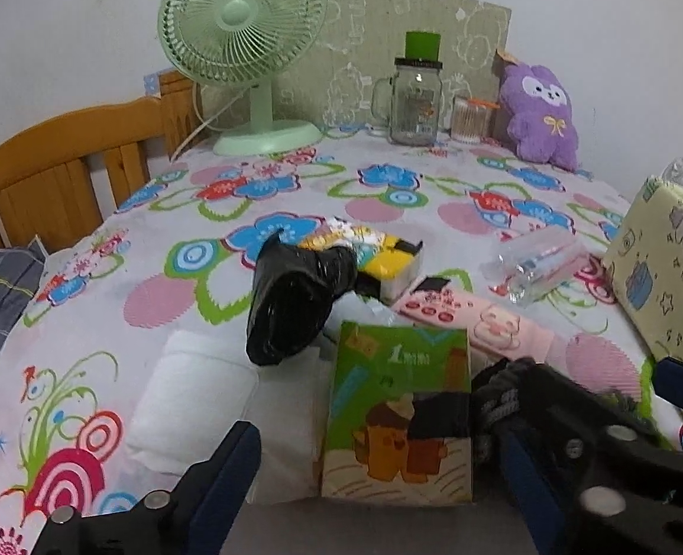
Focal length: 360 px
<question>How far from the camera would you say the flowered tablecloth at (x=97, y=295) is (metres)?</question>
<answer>0.24 metres, roughly.</answer>
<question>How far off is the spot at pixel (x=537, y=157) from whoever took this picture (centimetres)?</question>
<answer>That's 51 centimetres.</answer>
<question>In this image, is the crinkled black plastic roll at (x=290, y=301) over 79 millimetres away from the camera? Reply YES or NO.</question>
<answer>YES</answer>
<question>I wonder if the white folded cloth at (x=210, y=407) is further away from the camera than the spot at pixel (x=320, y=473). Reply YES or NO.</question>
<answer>YES</answer>
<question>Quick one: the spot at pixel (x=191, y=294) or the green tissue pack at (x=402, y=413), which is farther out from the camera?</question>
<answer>Farther: the spot at pixel (x=191, y=294)</answer>
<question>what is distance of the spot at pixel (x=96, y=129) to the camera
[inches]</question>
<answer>23 inches, roughly.</answer>
